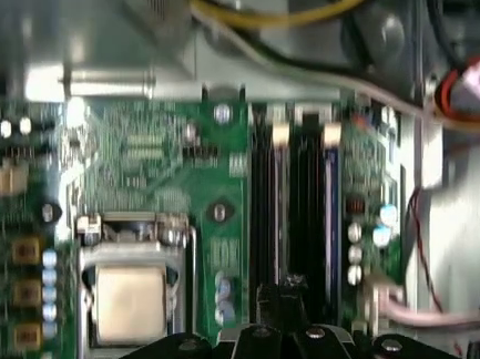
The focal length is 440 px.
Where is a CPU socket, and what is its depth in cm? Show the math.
Position in the image: (139, 285)
Endpoints: (79, 298), (192, 295)
Size in pixels = √((192 − 79)² + (298 − 295)²) = 113 px
Actual size ≈ 4.8 cm
Distance = focal length × actual size / size in pixels = 440 × 4.8 / 113 = 18.7 cm
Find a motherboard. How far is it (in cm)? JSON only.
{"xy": [80, 229], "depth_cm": 19.0}
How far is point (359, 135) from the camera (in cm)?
19.6
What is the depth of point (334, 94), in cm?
20.1
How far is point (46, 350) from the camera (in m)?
0.192
